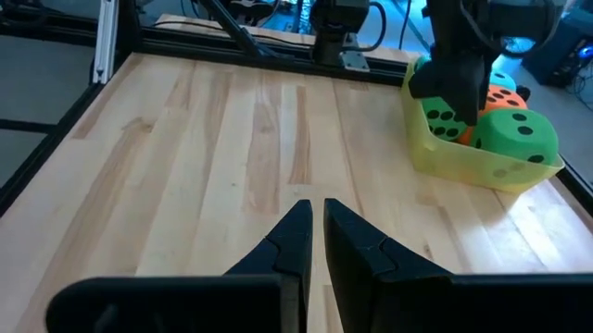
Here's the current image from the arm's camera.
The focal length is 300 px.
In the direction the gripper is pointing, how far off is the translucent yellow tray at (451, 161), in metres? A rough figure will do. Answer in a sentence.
In the pointing direction, the distance still to close between the jaws and the translucent yellow tray at (451, 161) is 0.29 metres.

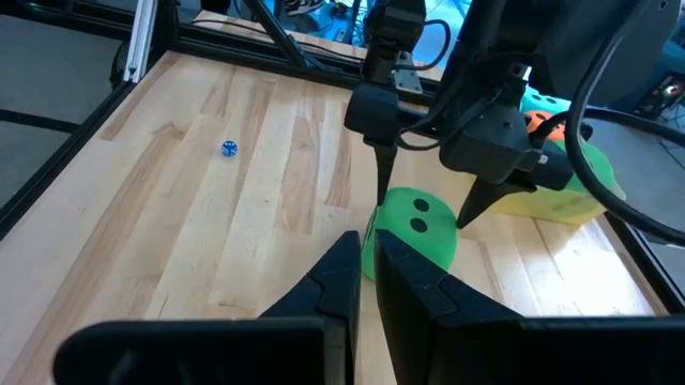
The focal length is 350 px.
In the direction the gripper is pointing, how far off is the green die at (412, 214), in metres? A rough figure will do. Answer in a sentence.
In the pointing direction, the distance still to close between the jaws and the green die at (412, 214) is 0.21 metres.

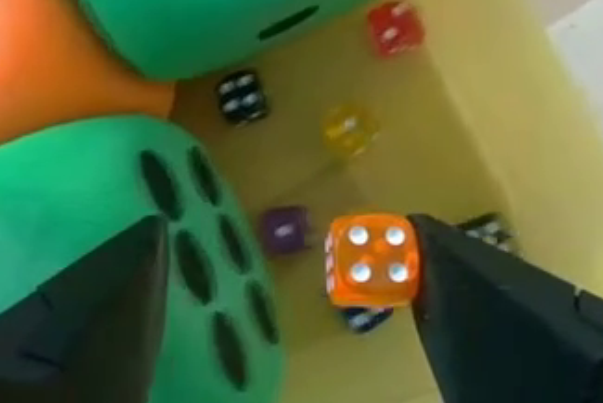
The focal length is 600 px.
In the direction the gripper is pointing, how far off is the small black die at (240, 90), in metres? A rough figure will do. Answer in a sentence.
In the pointing direction, the distance still to close between the jaws and the small black die at (240, 90) is 0.09 metres.

